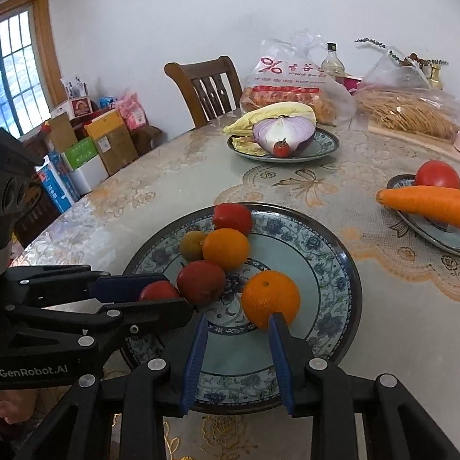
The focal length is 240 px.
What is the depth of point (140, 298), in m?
0.14
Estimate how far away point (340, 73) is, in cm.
52.6
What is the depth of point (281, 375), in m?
0.08
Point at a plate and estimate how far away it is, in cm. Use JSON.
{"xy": [331, 269], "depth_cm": 16.4}
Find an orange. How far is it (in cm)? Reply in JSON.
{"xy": [270, 298], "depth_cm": 12.8}
